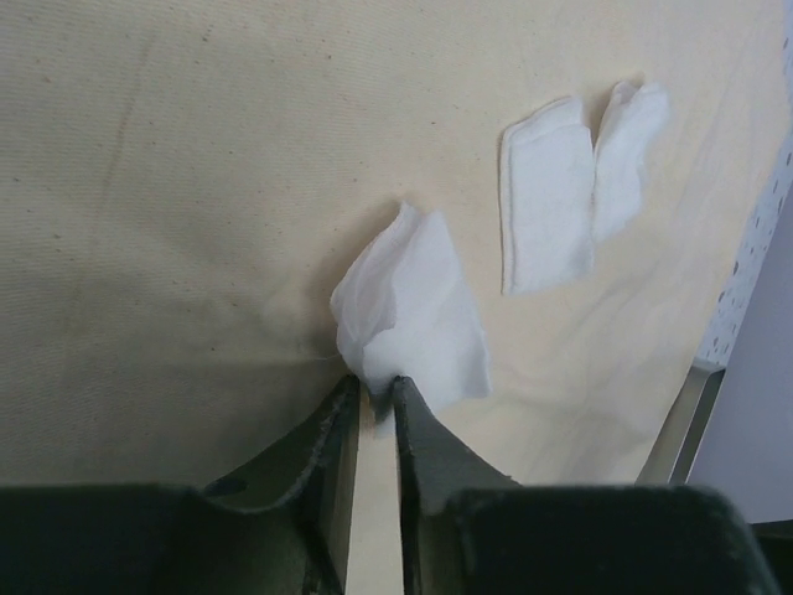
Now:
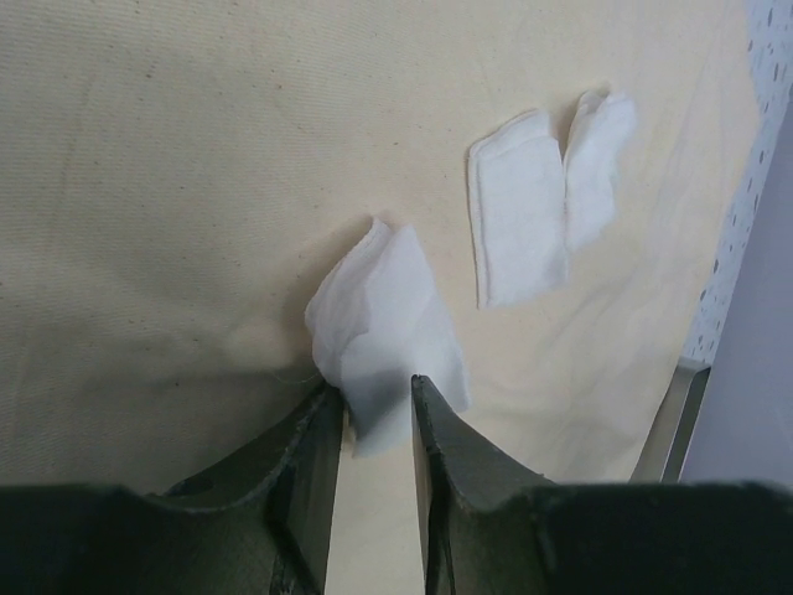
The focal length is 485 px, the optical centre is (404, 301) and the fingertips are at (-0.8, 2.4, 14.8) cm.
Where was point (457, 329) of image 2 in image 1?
[481, 313]
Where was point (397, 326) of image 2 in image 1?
[420, 316]
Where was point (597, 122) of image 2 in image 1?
[630, 112]
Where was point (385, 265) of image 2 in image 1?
[412, 255]
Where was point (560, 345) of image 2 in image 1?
[579, 336]
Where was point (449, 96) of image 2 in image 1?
[487, 77]
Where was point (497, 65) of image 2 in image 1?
[535, 49]
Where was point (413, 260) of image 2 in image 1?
[439, 248]
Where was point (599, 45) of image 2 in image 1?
[635, 34]
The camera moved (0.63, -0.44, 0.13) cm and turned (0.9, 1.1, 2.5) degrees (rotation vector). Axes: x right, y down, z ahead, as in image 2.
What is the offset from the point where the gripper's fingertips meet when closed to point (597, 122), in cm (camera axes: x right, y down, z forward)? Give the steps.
Match in image 1: (630, 112)
Lens distortion: small, but the shift is too small to rely on once the turn is undone
Depth ~ 21.1 cm
Right of the camera ~ 8.5 cm
Down from the camera ~ -7.9 cm
From the fingertips = (right, down, depth) - fingertips = (8.5, -7.9, 21.1) - (-0.8, 2.4, 14.8) = (9.3, -10.3, 6.3) cm
Between the fingers? no
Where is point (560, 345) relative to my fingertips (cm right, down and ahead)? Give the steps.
Match in image 1: (579, 336)
Lens distortion: small, but the shift is too small to rely on once the turn is undone
Depth ~ 25.9 cm
Right of the camera = (x - centre x) * depth / focal length = (560 - 404) * 25.9 / 485 = 8.3 cm
Down from the camera = (y - centre y) * depth / focal length = (345 - 301) * 25.9 / 485 = 2.3 cm
From the fingertips = (right, down, depth) - fingertips = (8.3, 2.3, 25.9) - (-0.8, 2.4, 14.8) = (9.1, -0.1, 11.1) cm
Between the fingers? no
